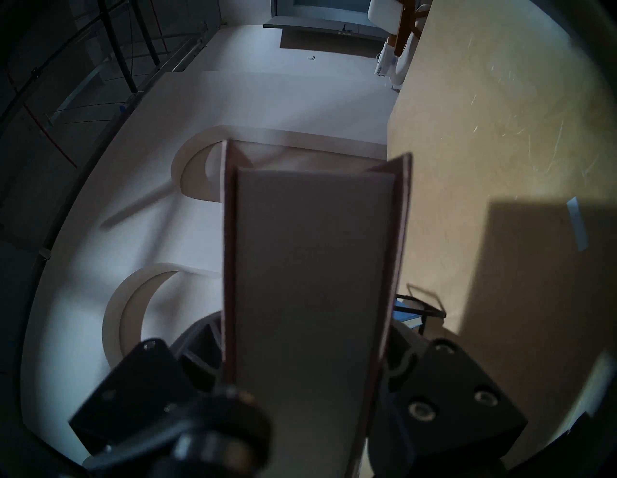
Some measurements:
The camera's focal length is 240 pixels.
Which sits further from the lens, the point at x=153, y=216 or the point at x=435, y=61?
=> point at x=153, y=216
Which sits further from the lens, the point at x=183, y=259 or the point at x=245, y=107?
=> point at x=245, y=107
Which sits further from the lens, the point at x=196, y=169 or the point at x=458, y=309?
=> point at x=196, y=169
How far is the point at x=119, y=126 from where the picture was taken in metres? Round it.
=> 2.0
